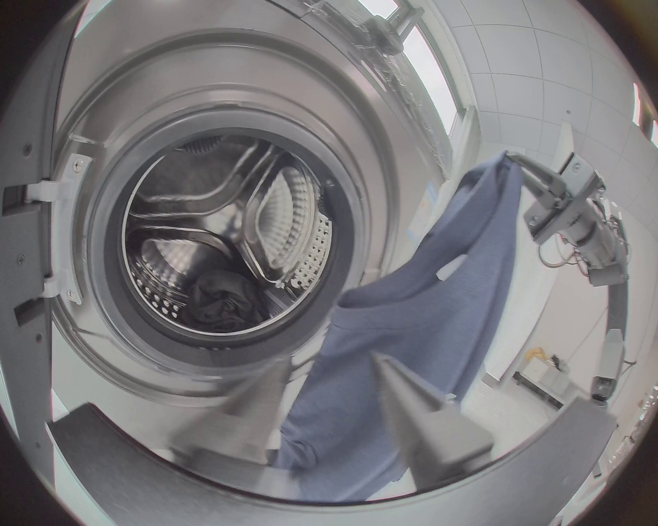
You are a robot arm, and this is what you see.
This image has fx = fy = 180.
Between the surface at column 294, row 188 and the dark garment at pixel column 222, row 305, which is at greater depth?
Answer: Probably the surface at column 294, row 188.
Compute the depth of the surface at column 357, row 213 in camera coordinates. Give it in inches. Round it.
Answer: Approximately 8 in.
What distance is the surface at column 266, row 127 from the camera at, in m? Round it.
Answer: 0.12 m, roughly.
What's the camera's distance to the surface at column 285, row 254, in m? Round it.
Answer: Close to 0.54 m.
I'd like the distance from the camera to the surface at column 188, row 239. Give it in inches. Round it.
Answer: Roughly 14 in.
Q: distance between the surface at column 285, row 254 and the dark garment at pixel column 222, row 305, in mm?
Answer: Estimated: 278 mm.
